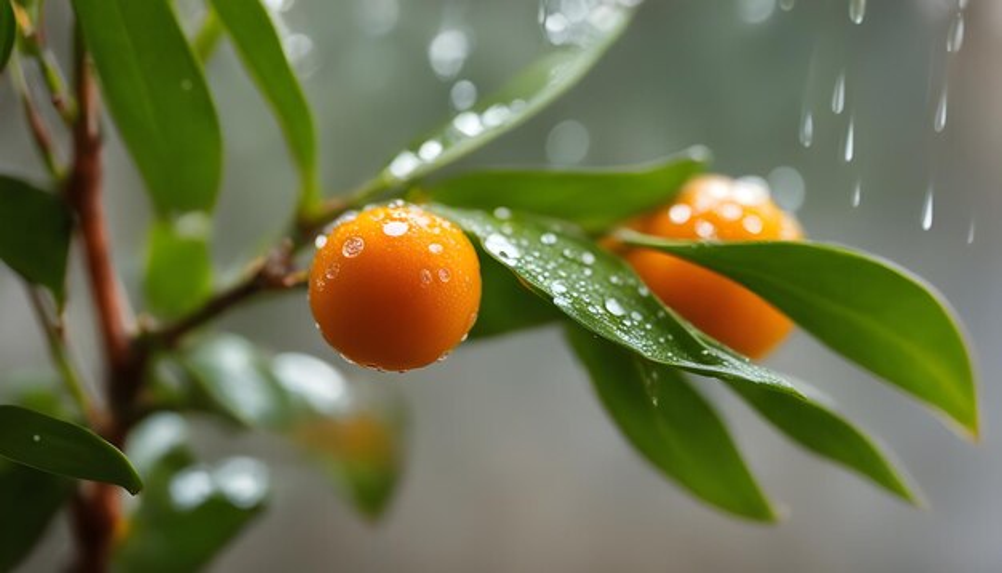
- the ripe orange fruit at (706, 285) breadth: 0.03 m
- the narrow pointed leaf at (602, 295) size along longest axis: 0.07 m
- the reddish-brown stem at (236, 295) distance to camera: 0.28 m
- camera-to-narrow pointed leaf at (602, 295) distance: 0.24 m
- the ripe orange fruit at (706, 285) depth: 0.26 m
